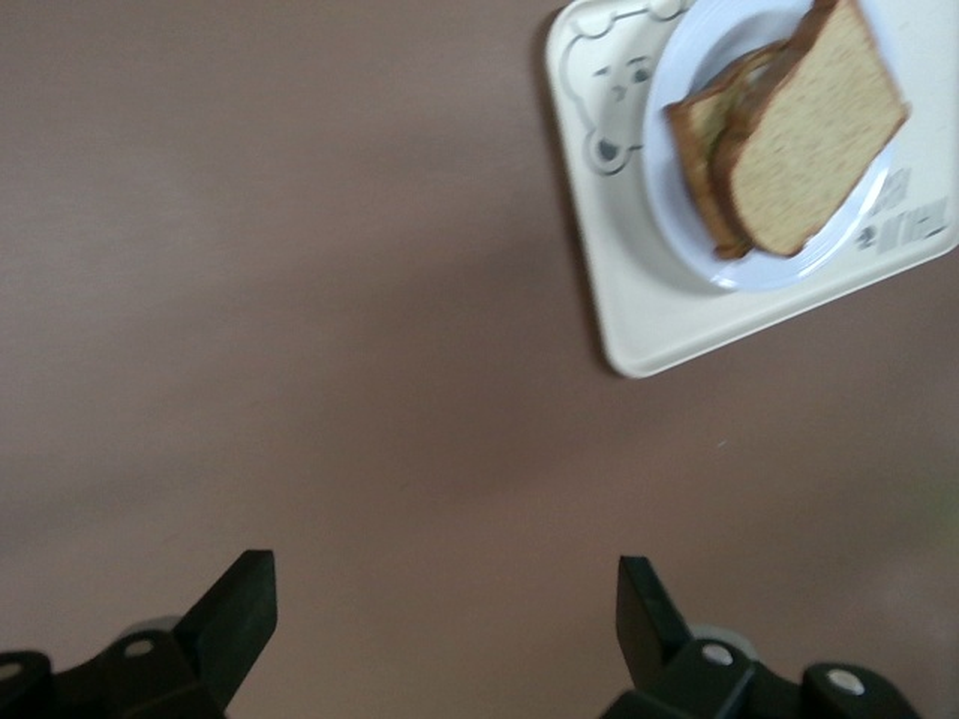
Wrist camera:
The plate at 717,30: still ahead of the fingertips after they advance 60 centimeters in the direction they face?
(a) No (b) Yes
a
Up or down in the image to point at the bread at 806,131?
(a) down (b) up
b
Would lining up on the plate at 717,30 mean heading right?
(a) No (b) Yes
b
Straight-line distance, gripper fingertips to the tray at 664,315?
(a) 53 centimeters (b) 34 centimeters
b
Q: lateral offset of the bread at 806,131 from the end effector's fingertips.
(a) right 22 centimeters (b) left 22 centimeters
a
Would the gripper still be short of the bread at 806,131 after advancing 10 centimeters in the direction it points?
(a) No (b) Yes
b
Up or down, in the image from the gripper's camera, to point the fingers at the plate at 717,30?
(a) down (b) up
b
